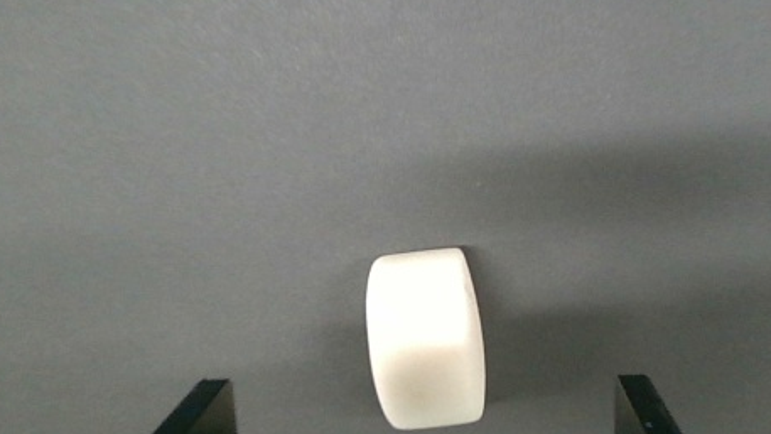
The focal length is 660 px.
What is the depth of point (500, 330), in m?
0.247
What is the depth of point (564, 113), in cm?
23.4
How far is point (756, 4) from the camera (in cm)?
22.7
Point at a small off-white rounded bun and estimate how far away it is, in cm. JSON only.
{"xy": [427, 336], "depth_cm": 20.9}
